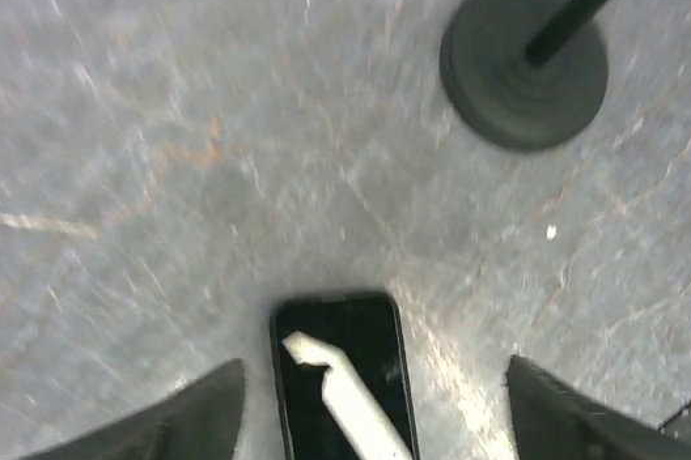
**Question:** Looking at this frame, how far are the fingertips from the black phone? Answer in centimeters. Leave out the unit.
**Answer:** 15

